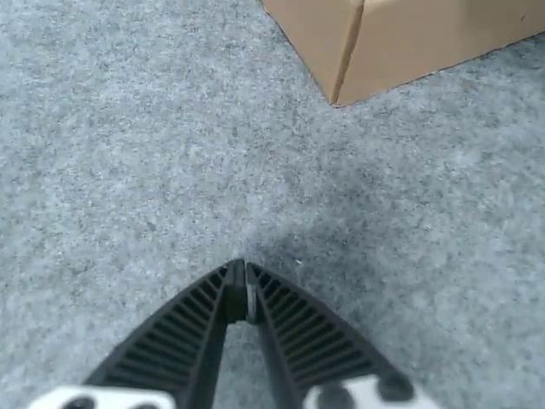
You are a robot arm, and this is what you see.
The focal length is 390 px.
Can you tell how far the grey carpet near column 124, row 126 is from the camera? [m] 0.200 metres.
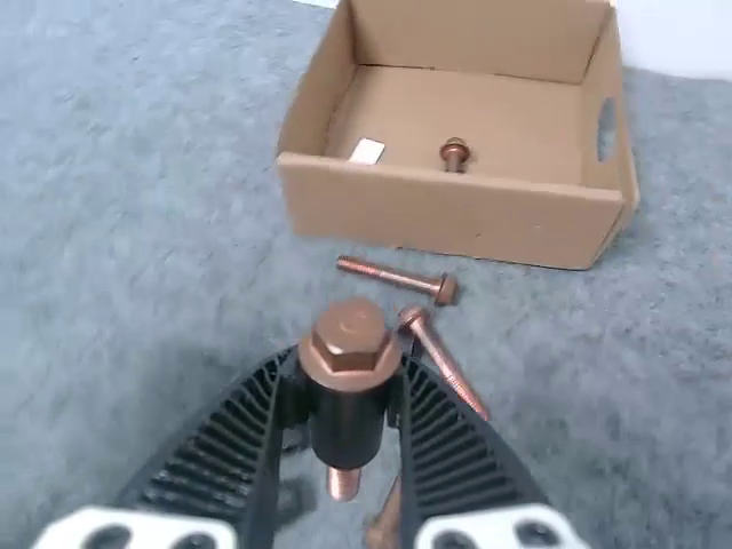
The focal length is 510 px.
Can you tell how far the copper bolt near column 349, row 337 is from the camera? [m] 0.110 metres.
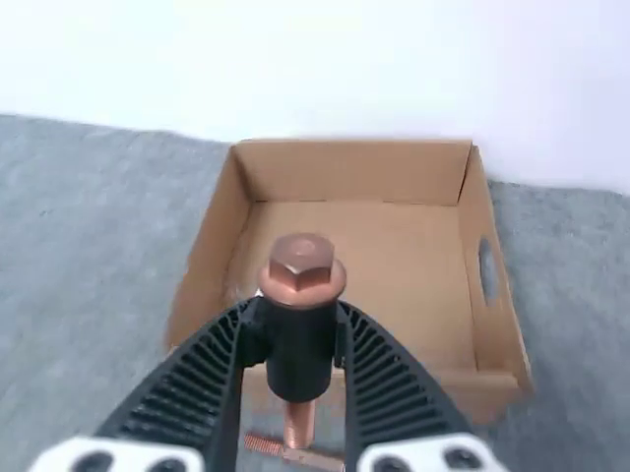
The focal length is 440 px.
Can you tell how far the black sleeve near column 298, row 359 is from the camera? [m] 0.119 metres.
